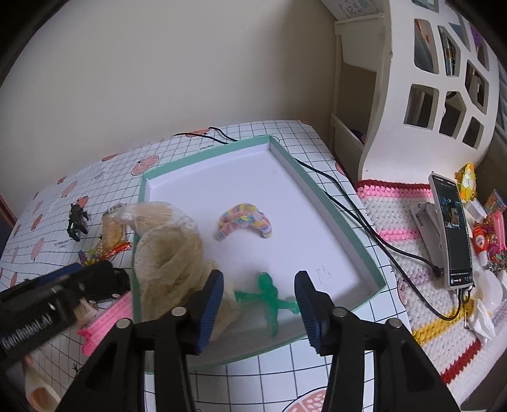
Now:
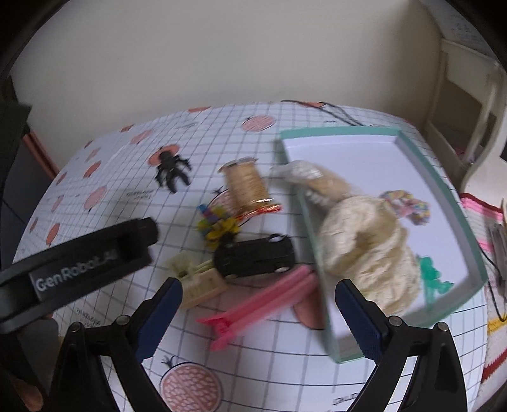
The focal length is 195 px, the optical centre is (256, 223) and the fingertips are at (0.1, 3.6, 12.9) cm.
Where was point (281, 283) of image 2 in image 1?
[114, 306]
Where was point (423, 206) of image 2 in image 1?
[258, 216]
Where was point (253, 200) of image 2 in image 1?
[111, 242]
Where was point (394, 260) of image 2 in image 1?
[182, 283]
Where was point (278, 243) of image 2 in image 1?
[115, 275]
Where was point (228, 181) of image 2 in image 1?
[104, 227]
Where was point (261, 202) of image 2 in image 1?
[115, 243]
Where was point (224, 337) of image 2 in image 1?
[88, 344]
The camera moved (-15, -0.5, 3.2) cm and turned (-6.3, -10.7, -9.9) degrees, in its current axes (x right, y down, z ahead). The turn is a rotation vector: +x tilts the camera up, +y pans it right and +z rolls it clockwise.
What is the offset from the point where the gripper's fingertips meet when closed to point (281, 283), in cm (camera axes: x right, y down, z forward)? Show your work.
Same point in image 1: (114, 306)
Lens distortion: too large to triangulate
Depth by eye ≈ 15.5 cm
Right of the camera ≈ 2.1 cm
Down from the camera ≈ 4.9 cm
Offset = (right, down, depth) - fingertips = (2.1, 4.9, 15.5) - (0.1, 3.6, 12.9) = (2.0, 1.3, 2.6) cm
Between the fingers? no
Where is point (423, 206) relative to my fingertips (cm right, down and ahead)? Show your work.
Same point in image 1: (258, 216)
Lens distortion: too large to triangulate
Depth by eye ≈ 15.5 cm
Right of the camera ≈ 18.2 cm
Down from the camera ≈ -1.9 cm
Offset = (right, down, depth) - fingertips = (18.2, -1.9, 15.5) - (0.1, 3.6, 12.9) = (18.1, -5.5, 2.6) cm
Between the fingers? no
